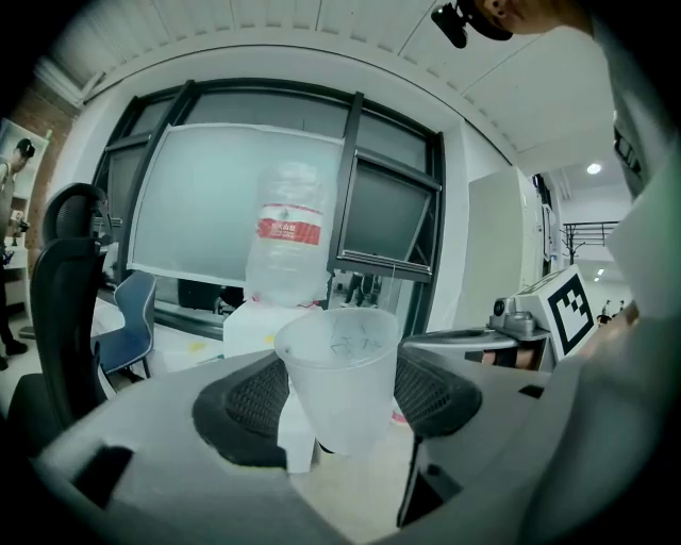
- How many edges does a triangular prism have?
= Nine
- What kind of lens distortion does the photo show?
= Fisheye distortion with dark, rounded corners
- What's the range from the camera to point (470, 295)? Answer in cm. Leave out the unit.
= 92.3
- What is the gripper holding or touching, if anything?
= It is holding a translucent whitish plastic cup between its two dark fingers.
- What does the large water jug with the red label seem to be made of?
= Clear plastic
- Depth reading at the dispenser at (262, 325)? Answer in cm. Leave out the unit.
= 38.7
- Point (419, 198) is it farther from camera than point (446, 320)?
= Yes
